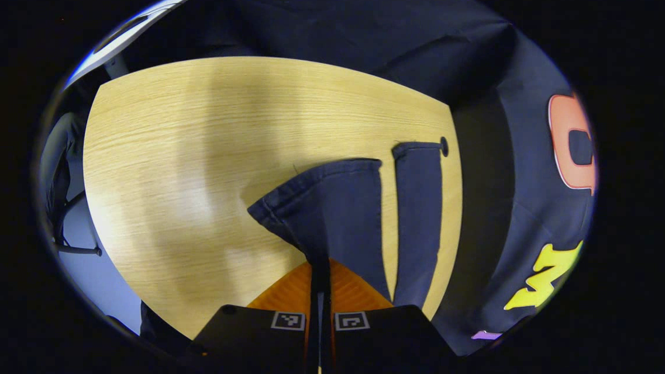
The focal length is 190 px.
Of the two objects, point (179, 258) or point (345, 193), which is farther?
point (345, 193)

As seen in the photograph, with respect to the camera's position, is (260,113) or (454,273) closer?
(260,113)

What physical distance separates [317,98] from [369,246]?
0.226 meters

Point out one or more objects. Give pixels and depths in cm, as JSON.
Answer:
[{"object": "table", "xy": [186, 166], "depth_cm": 12.2}]

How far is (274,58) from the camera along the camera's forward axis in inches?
6.15

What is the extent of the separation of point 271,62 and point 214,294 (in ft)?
0.954

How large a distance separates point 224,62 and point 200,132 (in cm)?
9.2

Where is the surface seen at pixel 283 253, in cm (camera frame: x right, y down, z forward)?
(-5.1, 7.9, 17.9)

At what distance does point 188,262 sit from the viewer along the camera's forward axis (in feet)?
0.400

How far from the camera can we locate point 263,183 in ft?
0.540

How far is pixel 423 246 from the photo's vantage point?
0.338m

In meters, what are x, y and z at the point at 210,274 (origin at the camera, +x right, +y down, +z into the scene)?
(-0.118, 0.098, 0.135)

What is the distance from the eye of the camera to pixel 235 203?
0.150 m

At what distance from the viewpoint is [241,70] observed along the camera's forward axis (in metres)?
0.138

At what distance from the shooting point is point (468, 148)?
16.96 inches

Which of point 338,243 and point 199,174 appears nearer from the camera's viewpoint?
point 199,174

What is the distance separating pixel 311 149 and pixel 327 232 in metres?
0.104

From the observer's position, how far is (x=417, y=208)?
0.309 metres
